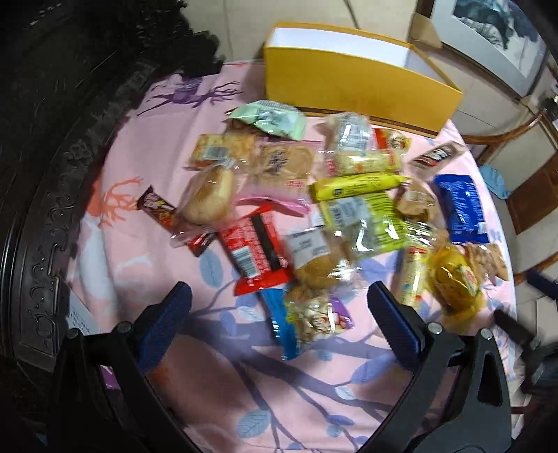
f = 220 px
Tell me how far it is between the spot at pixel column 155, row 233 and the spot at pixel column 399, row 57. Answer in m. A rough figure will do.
0.61 m
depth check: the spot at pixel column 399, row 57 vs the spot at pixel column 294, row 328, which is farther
the spot at pixel column 399, row 57
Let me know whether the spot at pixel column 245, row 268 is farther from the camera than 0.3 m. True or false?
false
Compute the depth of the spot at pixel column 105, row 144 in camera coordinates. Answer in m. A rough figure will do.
0.25 m
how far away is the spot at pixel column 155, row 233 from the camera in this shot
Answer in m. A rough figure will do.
0.23 m
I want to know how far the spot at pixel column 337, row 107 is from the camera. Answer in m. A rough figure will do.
0.29 m
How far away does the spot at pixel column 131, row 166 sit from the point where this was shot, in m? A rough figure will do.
0.28 m
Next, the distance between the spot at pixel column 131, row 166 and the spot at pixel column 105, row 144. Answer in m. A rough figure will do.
0.07 m
